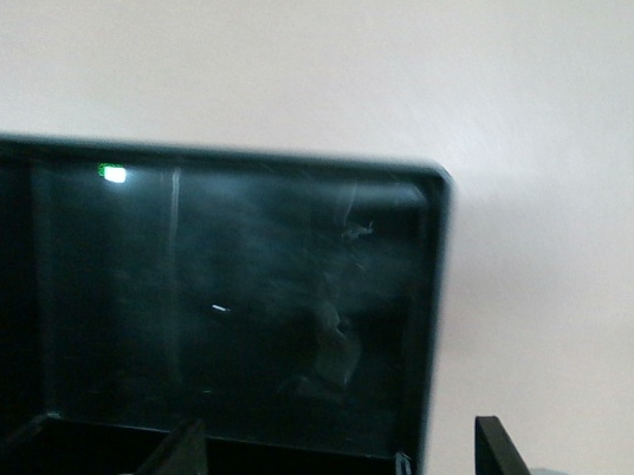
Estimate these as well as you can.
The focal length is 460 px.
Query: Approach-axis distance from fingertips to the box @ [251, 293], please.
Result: 7.2 inches
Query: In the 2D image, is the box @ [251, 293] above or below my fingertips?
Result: Above
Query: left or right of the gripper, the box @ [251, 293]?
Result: Left
